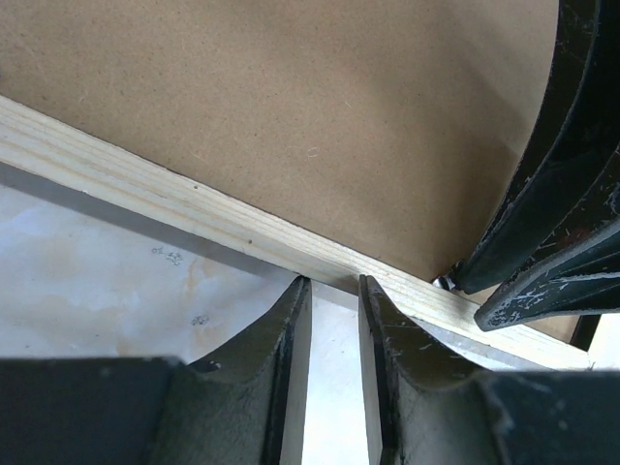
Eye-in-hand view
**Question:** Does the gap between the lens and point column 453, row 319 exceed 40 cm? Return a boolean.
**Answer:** false

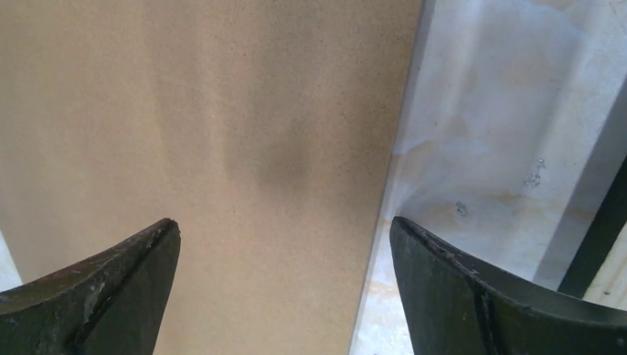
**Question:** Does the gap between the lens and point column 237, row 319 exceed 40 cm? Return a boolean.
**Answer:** false

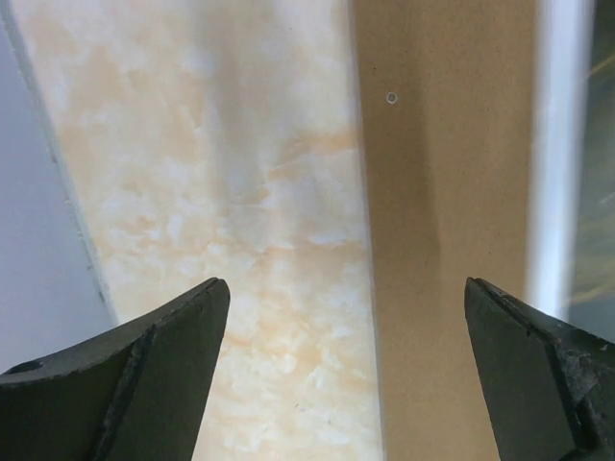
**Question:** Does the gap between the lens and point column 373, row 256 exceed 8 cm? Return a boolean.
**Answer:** true

